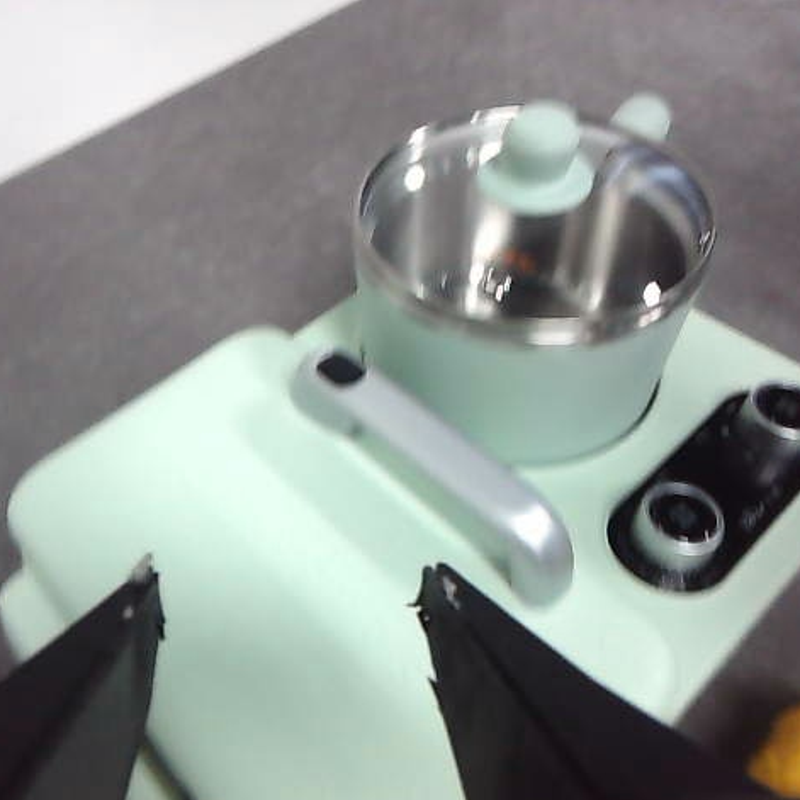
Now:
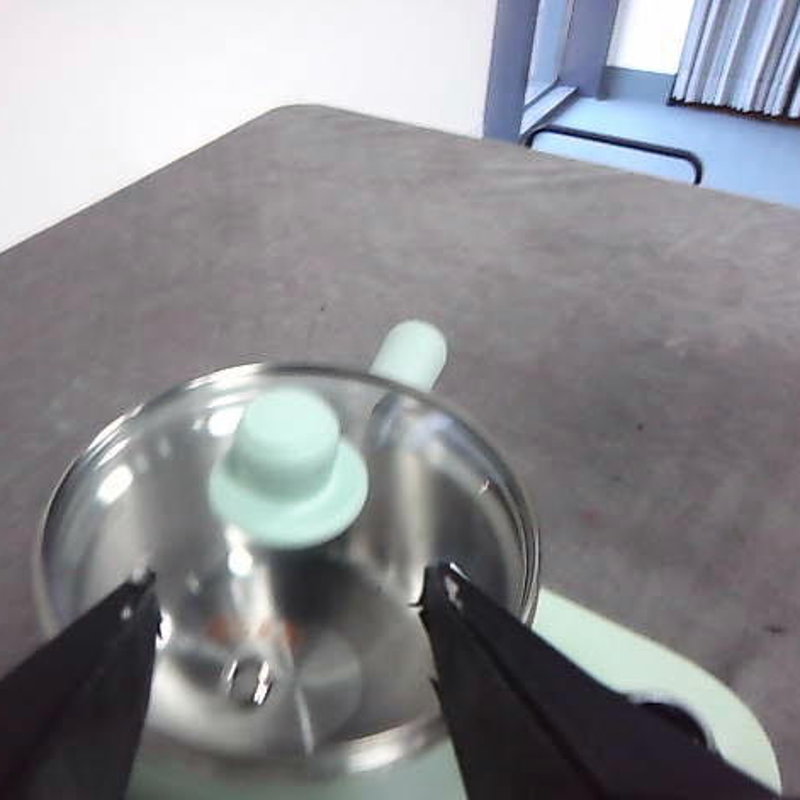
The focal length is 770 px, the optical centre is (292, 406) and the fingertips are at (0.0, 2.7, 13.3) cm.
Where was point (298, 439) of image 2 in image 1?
[550, 136]
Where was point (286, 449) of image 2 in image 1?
[541, 142]
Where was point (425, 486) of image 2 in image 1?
[620, 222]
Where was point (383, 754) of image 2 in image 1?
[565, 337]
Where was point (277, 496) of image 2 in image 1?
[528, 179]
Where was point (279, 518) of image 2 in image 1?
[527, 195]
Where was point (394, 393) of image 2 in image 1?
[622, 138]
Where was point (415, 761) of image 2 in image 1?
[586, 349]
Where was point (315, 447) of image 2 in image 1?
[561, 142]
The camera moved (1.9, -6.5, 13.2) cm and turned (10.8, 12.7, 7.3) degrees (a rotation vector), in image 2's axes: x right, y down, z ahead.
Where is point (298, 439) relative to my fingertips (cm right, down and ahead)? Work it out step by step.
Match in image 1: (550, 136)
Lens distortion: small
With the camera's turn undone = (550, 136) rotated by (-10.8, -12.7, -7.3) degrees = (339, 281)
Parallax in y = 281 - 439 = -158 px
Pixels from centre = 281 - 406 = -125 px
Depth = (focal length * move down - pixels from centre * move ahead) / parallax = (770 * (-6.5) - (-125) * 13.2) / (-158) = (-5005 - (-1650)) / (-158) = -3355 / (-158) = 21.2 cm
Right of the camera = (x - centre x) * depth / focal length = (298 - 292) * 21.2 / 770 = 0.2 cm
Down from the camera = (y - centre y) * depth / focal length = (439 - 406) * 21.2 / 770 = 0.9 cm
From the fingertips = (right, down, depth) - fingertips = (0.2, 0.9, 21.2) - (0.0, 2.7, 13.3) = (0.2, -1.8, 7.9) cm
Between the fingers? no
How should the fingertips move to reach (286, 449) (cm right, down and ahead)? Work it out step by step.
Match in image 1: (541, 142)
Lens distortion: small
With the camera's turn undone = (541, 142) rotated by (-10.8, -12.7, -7.3) degrees = (332, 287)
Parallax in y = 287 - 449 = -162 px
Pixels from centre = 287 - 406 = -119 px
Depth = (focal length * move down - pixels from centre * move ahead) / parallax = (770 * (-6.5) - (-119) * 13.2) / (-162) = (-5005 - (-1570.8)) / (-162) = -3434.2 / (-162) = 21.2 cm
Right of the camera = (x - centre x) * depth / focal length = (286 - 292) * 21.2 / 770 = -0.2 cm
Down from the camera = (y - centre y) * depth / focal length = (449 - 406) * 21.2 / 770 = 1.2 cm
From the fingertips = (right, down, depth) - fingertips = (-0.2, 1.2, 21.2) - (0.0, 2.7, 13.3) = (-0.2, -1.5, 7.9) cm
Between the fingers? no
